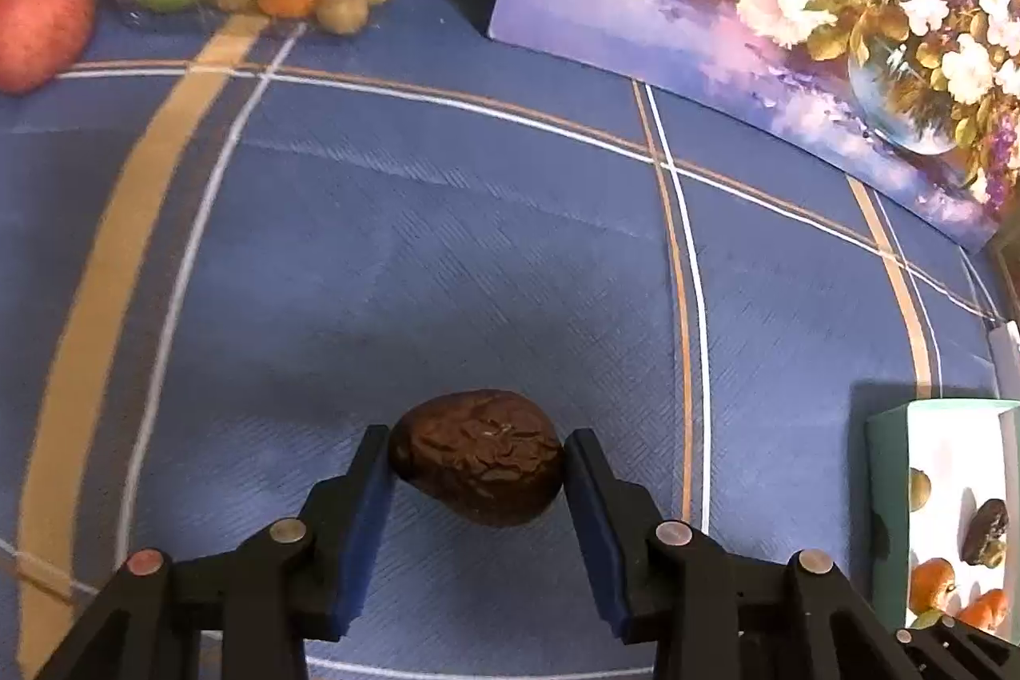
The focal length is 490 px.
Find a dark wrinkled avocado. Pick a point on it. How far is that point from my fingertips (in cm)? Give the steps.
Where the fingertips would meet: pixel (472, 435), depth ≈ 13.1 cm
Dark wrinkled avocado: pixel (479, 456), depth ≈ 10.5 cm
Forward = object depth - fingertip depth = 10.5 - 13.1 = -2.6 cm
Right of the fingertips ≈ 0.2 cm
Down from the fingertips ≈ -0.2 cm
Straight-line distance = √(forward² + right² + down²) = √((-2.6)² + 0.2² + (-0.2)²) = 2.6 cm
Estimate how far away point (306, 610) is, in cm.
6.1
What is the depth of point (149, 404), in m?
0.132
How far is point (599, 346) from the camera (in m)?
0.177
